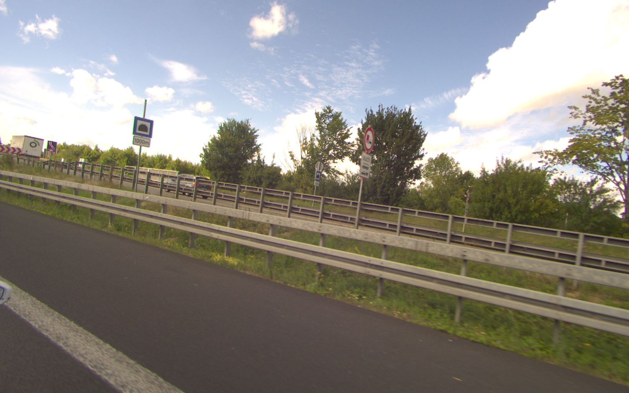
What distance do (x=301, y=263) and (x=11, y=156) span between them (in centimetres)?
2883

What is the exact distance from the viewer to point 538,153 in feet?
73.4

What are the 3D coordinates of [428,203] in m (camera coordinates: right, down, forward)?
(8.21, -0.14, 23.63)

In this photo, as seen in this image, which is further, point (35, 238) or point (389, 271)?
point (35, 238)

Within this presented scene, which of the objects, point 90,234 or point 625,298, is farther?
point 90,234

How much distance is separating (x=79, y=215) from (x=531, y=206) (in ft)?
79.6

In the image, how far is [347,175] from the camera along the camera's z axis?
2790 centimetres

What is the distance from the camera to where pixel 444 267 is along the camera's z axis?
7997mm

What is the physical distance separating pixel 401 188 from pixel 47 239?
76.2 feet

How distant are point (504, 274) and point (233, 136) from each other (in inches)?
1348

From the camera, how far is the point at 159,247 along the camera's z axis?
8274 millimetres

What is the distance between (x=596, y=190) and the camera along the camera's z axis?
20.2 m

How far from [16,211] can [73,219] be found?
6.57 ft

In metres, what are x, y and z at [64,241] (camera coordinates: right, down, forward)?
(-5.56, 0.77, 7.14)

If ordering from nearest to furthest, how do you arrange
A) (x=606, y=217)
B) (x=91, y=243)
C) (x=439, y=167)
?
(x=91, y=243) → (x=606, y=217) → (x=439, y=167)

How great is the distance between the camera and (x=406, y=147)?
25.9 metres

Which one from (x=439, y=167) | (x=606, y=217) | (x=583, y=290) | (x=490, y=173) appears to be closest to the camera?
(x=583, y=290)

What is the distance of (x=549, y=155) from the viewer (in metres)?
22.3

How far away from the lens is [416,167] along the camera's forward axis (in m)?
26.3

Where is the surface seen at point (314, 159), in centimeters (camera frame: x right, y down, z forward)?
(-19, -436, 3236)

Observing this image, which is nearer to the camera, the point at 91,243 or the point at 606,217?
the point at 91,243

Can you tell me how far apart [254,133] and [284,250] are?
34.3 m

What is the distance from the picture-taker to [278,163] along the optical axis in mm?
34799
